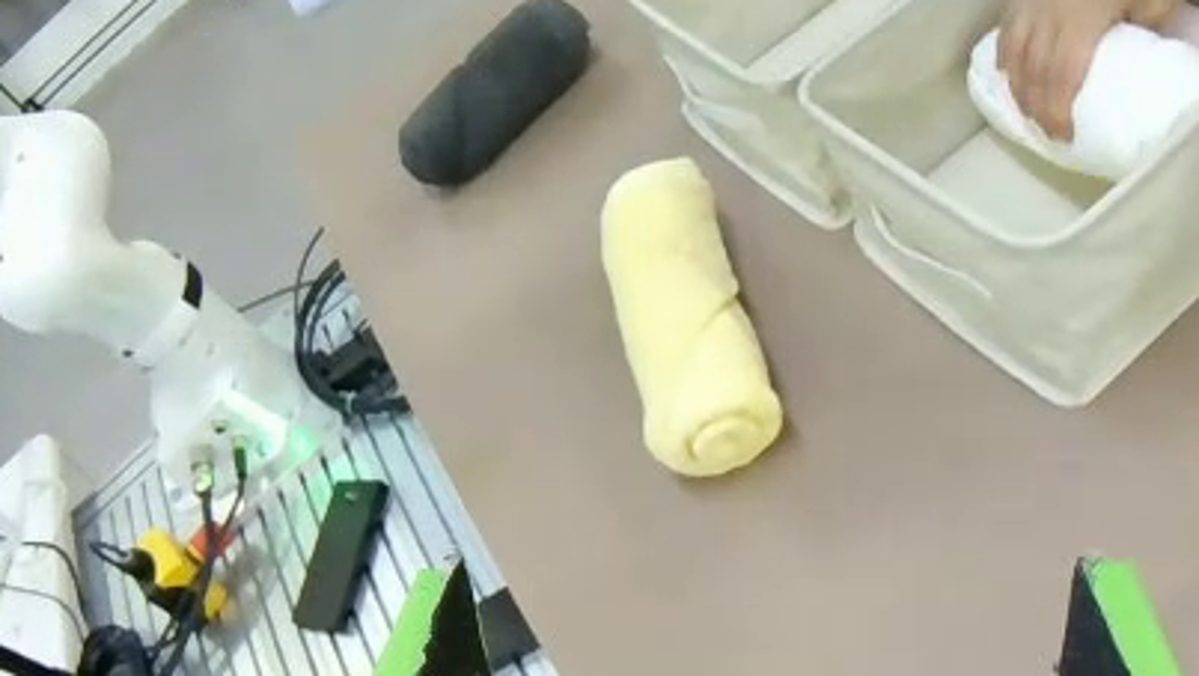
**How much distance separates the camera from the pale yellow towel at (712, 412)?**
24.7 in

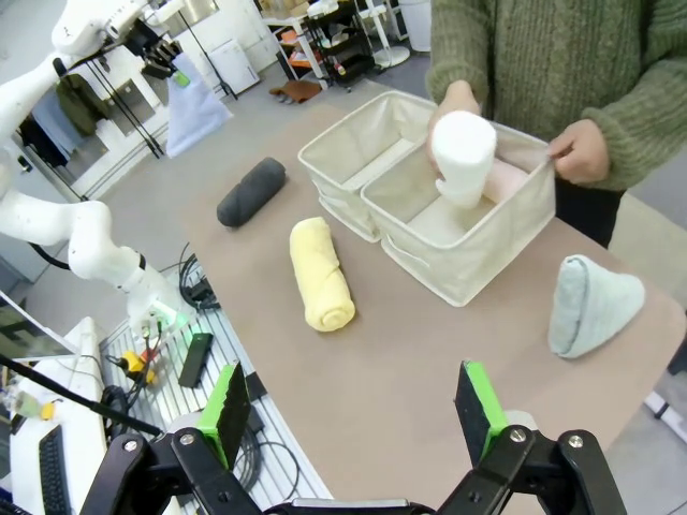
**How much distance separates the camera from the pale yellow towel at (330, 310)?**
24.6 in

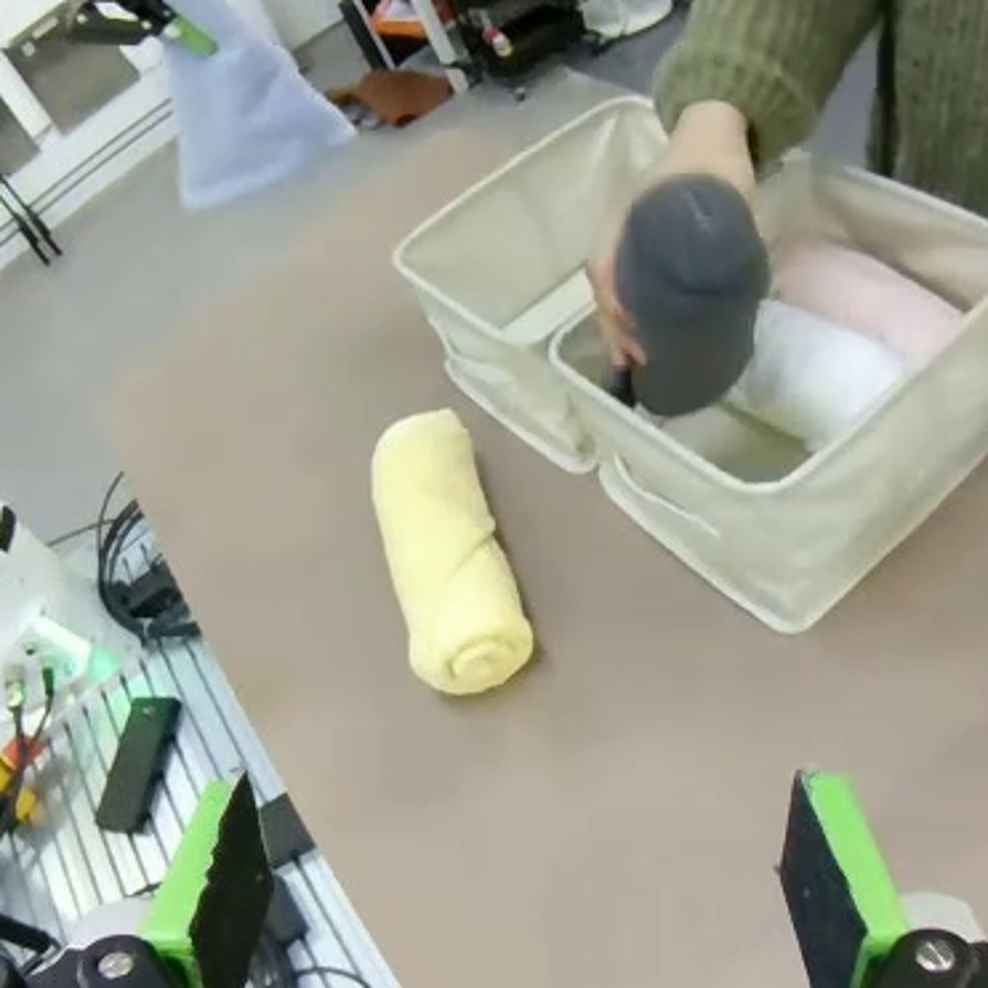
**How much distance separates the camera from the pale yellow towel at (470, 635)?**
24.7 in

